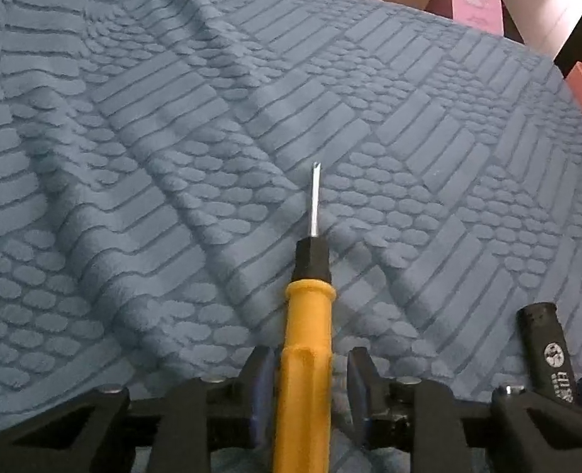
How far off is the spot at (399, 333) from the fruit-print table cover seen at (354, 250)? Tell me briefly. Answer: I can't see the fruit-print table cover here.
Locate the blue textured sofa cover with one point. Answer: (60, 136)
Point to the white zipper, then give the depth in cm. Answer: This image doesn't seem to have a white zipper in it.
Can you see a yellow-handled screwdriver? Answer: Yes.
